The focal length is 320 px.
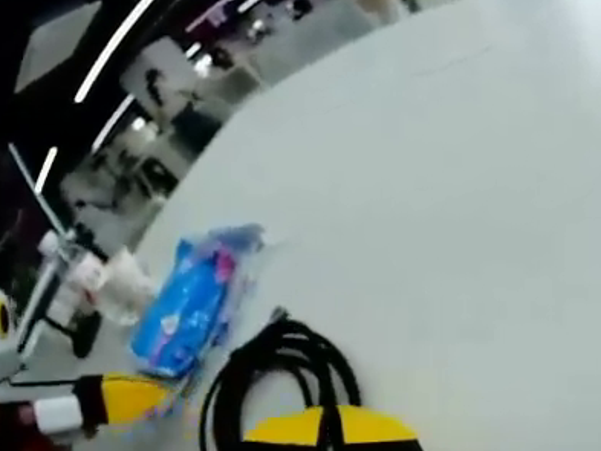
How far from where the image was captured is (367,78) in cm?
51.1

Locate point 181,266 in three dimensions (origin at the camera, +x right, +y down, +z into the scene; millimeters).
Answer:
(-122, 40, 314)

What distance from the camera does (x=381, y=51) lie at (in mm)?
610

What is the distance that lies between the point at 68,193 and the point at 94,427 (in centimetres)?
481.0

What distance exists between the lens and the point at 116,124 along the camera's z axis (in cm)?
369.6

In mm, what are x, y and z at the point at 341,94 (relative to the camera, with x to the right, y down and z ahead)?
(68, -228, 524)

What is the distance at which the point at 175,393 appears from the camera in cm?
22.7

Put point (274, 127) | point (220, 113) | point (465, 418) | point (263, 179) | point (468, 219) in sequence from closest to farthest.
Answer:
1. point (465, 418)
2. point (468, 219)
3. point (263, 179)
4. point (274, 127)
5. point (220, 113)

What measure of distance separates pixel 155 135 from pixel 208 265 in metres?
3.936

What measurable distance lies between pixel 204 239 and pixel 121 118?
4.312 m

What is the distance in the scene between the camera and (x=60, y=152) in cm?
359.3

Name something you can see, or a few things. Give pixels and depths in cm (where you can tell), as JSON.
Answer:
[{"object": "tissue pack", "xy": [190, 304], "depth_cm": 28.9}, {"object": "cable", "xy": [274, 363]}, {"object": "table", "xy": [549, 179], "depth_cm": 16.5}]

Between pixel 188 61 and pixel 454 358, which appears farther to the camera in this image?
pixel 188 61

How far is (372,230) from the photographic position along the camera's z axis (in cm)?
23.9

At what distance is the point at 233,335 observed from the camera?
0.249 meters

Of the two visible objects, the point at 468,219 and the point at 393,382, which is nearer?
the point at 393,382

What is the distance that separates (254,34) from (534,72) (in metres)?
3.539

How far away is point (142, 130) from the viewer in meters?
3.615
